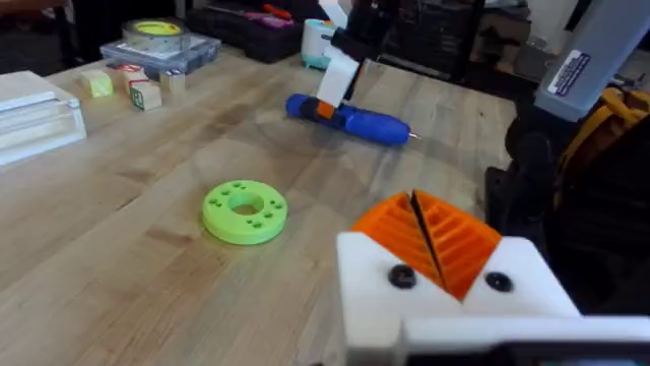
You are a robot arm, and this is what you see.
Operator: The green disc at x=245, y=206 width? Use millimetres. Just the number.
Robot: 85
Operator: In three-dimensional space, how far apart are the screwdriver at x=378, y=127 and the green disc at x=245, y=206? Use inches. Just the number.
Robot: 10.2
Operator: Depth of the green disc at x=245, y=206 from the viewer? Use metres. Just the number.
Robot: 0.414
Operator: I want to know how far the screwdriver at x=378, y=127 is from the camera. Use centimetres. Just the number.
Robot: 57.1
